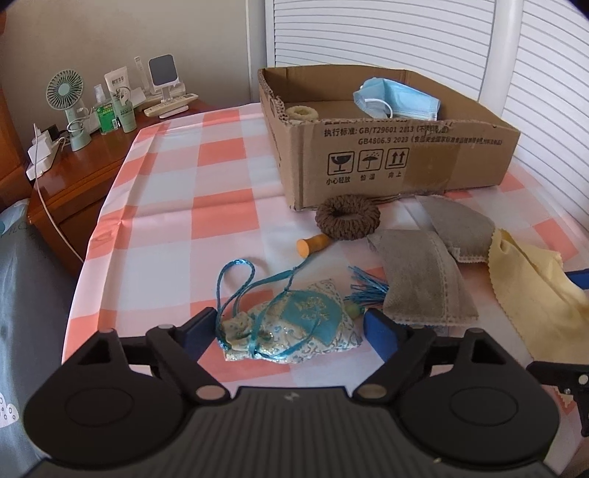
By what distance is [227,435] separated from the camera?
0.04 meters

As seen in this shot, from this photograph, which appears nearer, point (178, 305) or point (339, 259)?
point (178, 305)

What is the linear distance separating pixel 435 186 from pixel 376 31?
0.51 meters

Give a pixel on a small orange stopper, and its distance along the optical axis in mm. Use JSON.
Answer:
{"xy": [311, 246], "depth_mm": 187}

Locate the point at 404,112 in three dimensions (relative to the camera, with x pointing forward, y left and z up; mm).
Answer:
(312, -152, 181)

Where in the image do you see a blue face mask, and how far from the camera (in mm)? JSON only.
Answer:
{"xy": [398, 99], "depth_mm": 309}

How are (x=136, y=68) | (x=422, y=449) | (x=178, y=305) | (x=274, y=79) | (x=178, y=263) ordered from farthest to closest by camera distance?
(x=136, y=68) > (x=274, y=79) > (x=178, y=263) > (x=178, y=305) > (x=422, y=449)

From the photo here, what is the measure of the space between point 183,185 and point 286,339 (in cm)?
19.5

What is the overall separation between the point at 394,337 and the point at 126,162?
0.37m

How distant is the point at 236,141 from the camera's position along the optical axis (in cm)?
31.5

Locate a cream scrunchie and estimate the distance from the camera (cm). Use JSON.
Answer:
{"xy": [302, 112], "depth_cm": 31.4}

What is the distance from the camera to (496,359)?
0.221 ft

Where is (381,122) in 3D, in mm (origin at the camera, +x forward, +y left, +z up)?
(171, -64, 87)

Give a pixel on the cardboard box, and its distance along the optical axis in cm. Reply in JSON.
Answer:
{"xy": [387, 154], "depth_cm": 19.3}

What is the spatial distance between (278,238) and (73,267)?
525 millimetres

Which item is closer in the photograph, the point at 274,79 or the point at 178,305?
the point at 178,305

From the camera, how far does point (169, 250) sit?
0.20 meters

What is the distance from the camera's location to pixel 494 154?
0.21 metres

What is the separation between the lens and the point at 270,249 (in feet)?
0.65

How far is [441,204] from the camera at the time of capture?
206 mm

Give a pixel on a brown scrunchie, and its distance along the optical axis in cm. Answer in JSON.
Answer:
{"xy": [348, 217], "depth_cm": 20.9}

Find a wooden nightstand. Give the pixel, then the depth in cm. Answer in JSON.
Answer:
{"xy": [92, 162], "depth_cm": 42.9}

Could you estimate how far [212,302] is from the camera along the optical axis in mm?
169
